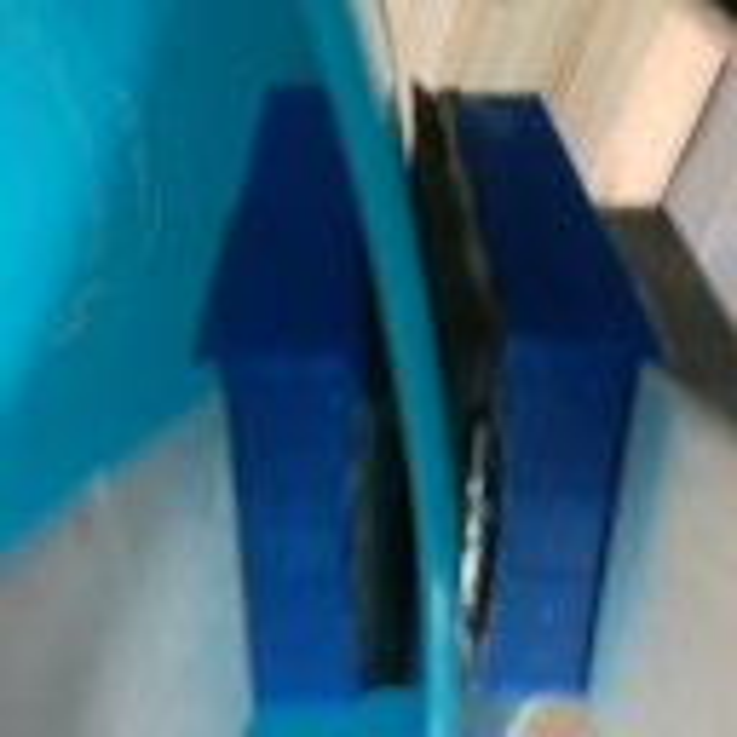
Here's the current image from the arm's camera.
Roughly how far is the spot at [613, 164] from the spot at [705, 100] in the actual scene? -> approximately 3.9in
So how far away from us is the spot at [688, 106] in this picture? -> approximately 28.1in
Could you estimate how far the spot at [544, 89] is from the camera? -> approximately 26.5in
